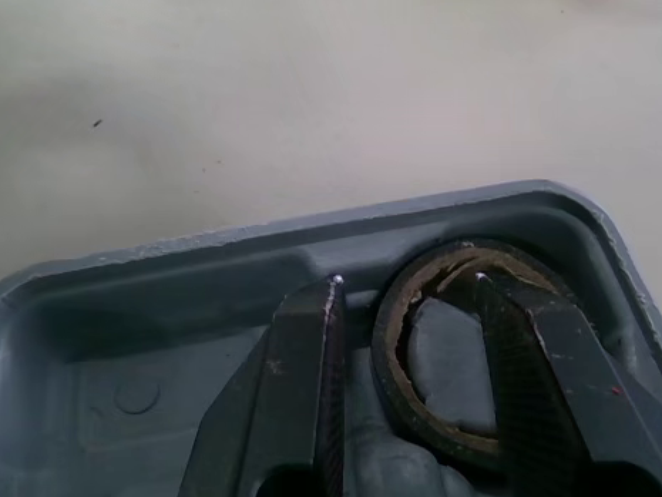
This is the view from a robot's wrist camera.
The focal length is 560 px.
Let me know whether the surface at (457, 370) is farther from the camera than 8.3in.
(a) No
(b) Yes
Answer: (a)
What's the as-the-crow-flies distance from the surface at (400, 275) to the surface at (295, 79)?
(a) 3in
(b) 6in
Answer: (a)
The surface at (150, 278) to the surface at (395, 181), how far?
(a) 2in
(b) 1in
Answer: (a)
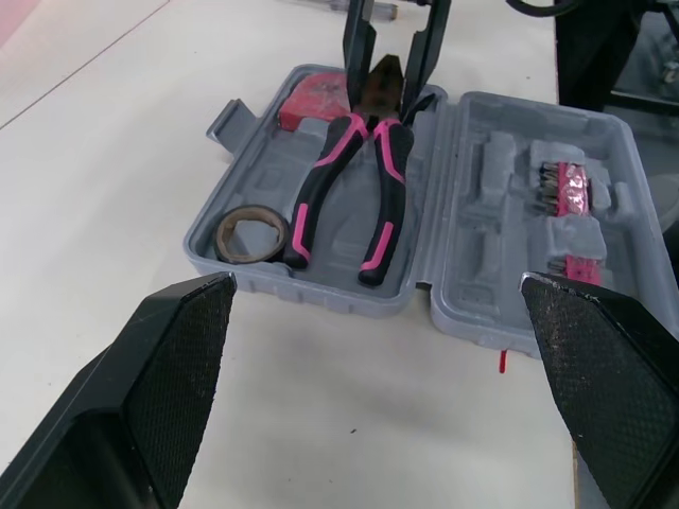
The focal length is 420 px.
Let me know whether the surface at (497, 150) is farther from the camera than 6in.
(a) Yes
(b) No
Answer: (a)
What's the as-the-crow-flies distance from the surface at (140, 228) to the surface at (467, 445)?
(a) 8in
(b) 5in
Answer: (a)
The surface at (260, 433) to the surface at (636, 392), how far?
(a) 10in
(b) 3in
(c) 2in
(d) 6in
Answer: (d)
